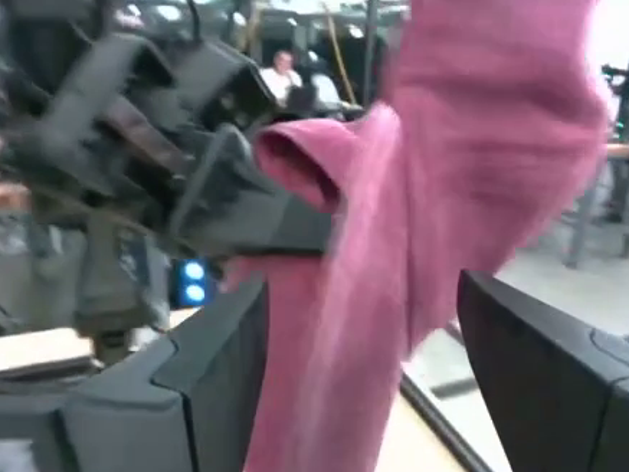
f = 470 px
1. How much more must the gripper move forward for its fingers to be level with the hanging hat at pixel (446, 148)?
About 6.2 centimetres, forward only.
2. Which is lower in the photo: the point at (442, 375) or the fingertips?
In the photo, the point at (442, 375) appears lower than the fingertips.
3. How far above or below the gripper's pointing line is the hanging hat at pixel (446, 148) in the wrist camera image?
Jog 2.1 centimetres up.
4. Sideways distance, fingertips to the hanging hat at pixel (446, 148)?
2.9 centimetres to the right.
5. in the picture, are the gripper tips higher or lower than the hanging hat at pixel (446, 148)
The gripper tips are lower in the picture.
